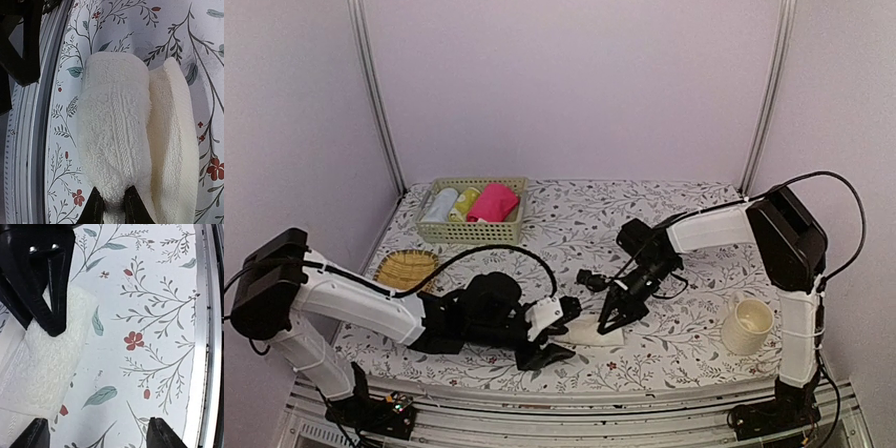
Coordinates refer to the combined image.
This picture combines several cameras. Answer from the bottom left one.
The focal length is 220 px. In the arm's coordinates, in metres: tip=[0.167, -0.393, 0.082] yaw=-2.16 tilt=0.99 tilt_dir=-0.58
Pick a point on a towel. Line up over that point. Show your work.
Towel: pixel (40, 371)
Where the gripper would land: (100, 432)
Error right in the image ≈ -0.038 m
Error up in the image ≈ 0.037 m
Image right, in the arm's axes = (cos(yaw), sin(yaw)) = (cos(-2.16), sin(-2.16)) = (-0.556, -0.831)
Image up, in the arm's axes = (-sin(yaw), cos(yaw)) = (0.831, -0.556)
Move = error right * image right + error up * image up = -0.038 * (-0.556, -0.831) + 0.037 * (0.831, -0.556) = (0.052, 0.011) m
Target = tip + move = (0.167, -0.393) + (0.052, 0.011) = (0.219, -0.382) m
Distance to move = sqrt(0.052^2 + 0.011^2) = 0.053 m
Lined up to begin with (within 0.02 m)? 0.053 >= 0.02, so no
